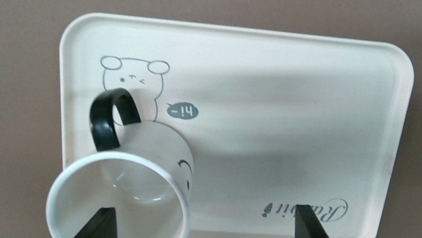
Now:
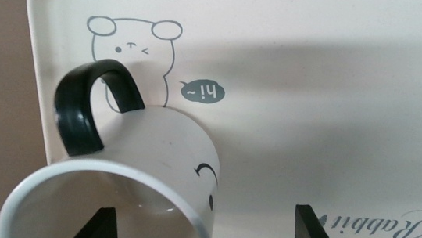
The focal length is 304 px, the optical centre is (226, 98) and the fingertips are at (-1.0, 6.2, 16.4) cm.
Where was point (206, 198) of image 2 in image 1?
[185, 181]
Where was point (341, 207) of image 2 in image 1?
[282, 196]
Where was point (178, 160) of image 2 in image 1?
[167, 156]
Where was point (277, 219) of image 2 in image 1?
[236, 207]
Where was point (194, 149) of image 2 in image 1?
[177, 150]
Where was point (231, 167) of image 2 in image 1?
[201, 166]
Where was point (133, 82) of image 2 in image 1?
[134, 103]
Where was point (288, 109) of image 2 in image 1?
[244, 124]
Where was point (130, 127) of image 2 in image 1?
[133, 134]
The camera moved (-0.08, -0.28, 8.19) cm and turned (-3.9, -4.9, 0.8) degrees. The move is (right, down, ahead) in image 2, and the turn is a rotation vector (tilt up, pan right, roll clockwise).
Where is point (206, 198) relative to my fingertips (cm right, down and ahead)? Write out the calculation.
Match in image 1: (185, 181)
Lens distortion: small
Without the rotation = (185, 181) rotated by (3.9, 4.9, -0.8) degrees = (213, 159)
Disparity in y = 159 - 198 = -39 px
Pixels from centre = 159 - 98 = 61 px
Depth = (focal length * move down - pixels from centre * move ahead) / disparity = (304 * (-0.28) - 61 * 8.19) / (-39) = (-85.12 - 499.59) / (-39) = -584.71 / (-39) = 15.0 cm
Right of the camera = (x - centre x) * depth / focal length = (206 - 226) * 15.0 / 304 = -1.0 cm
Down from the camera = (y - centre y) * depth / focal length = (198 - 98) * 15.0 / 304 = 4.9 cm
Offset = (right, down, depth) - fingertips = (-1.0, 4.9, 15.0) - (-1.0, 6.2, 16.4) = (0.0, -1.3, -1.4) cm
Between the fingers? maybe
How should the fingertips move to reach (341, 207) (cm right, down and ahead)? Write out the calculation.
Match in image 1: (282, 196)
Lens distortion: small
Without the rotation = (282, 196) rotated by (3.9, 4.9, -0.8) degrees = (309, 174)
Disparity in y = 174 - 207 = -33 px
Pixels from centre = 174 - 98 = 76 px
Depth = (focal length * move down - pixels from centre * move ahead) / disparity = (304 * (-0.28) - 76 * 8.19) / (-33) = (-85.12 - 622.44) / (-33) = -707.56 / (-33) = 21.4 cm
Right of the camera = (x - centre x) * depth / focal length = (341 - 226) * 21.4 / 304 = 8.1 cm
Down from the camera = (y - centre y) * depth / focal length = (207 - 98) * 21.4 / 304 = 7.7 cm
Offset = (right, down, depth) - fingertips = (8.1, 7.7, 21.4) - (-1.0, 6.2, 16.4) = (9.1, 1.5, 5.0) cm
Between the fingers? no
